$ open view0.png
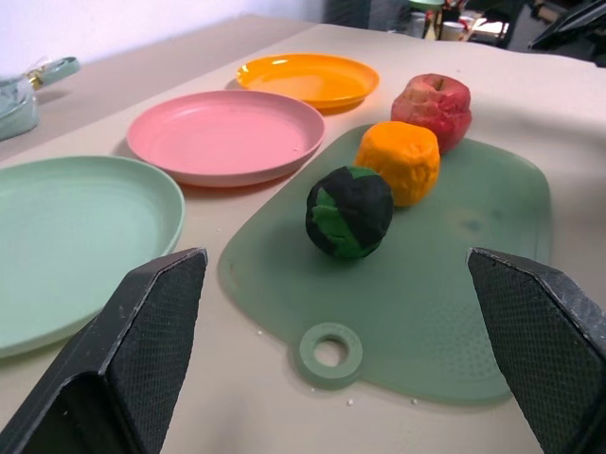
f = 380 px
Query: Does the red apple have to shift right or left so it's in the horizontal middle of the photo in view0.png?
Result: Left.
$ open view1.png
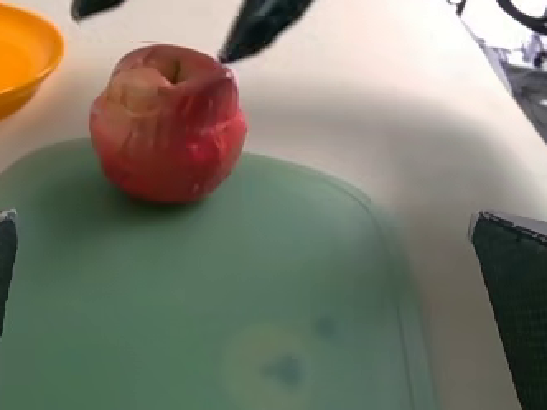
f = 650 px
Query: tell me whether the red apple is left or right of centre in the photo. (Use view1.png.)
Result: Left.
